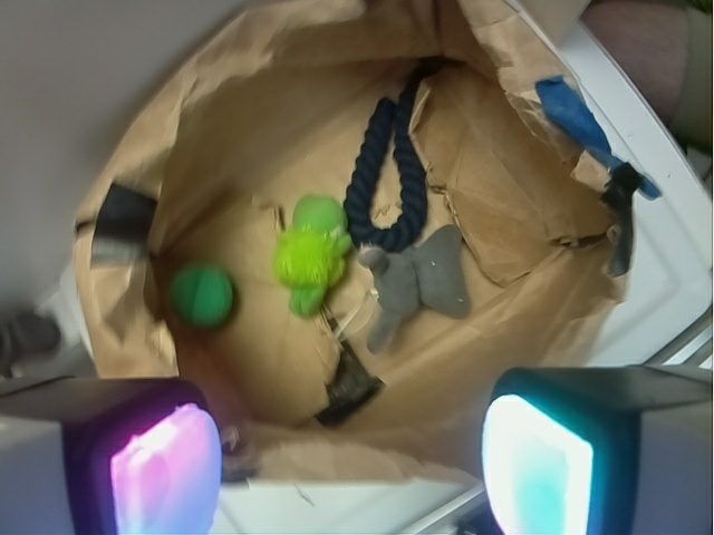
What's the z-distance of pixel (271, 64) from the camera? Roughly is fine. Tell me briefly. About 20 centimetres from the camera.
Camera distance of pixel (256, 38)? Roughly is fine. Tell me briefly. Around 18 centimetres.
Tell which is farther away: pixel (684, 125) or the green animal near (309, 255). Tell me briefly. I think pixel (684, 125).
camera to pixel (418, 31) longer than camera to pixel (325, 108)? no
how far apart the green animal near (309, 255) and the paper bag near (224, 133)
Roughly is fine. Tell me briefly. Just about 10 centimetres.
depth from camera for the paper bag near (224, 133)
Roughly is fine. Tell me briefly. About 25 centimetres.
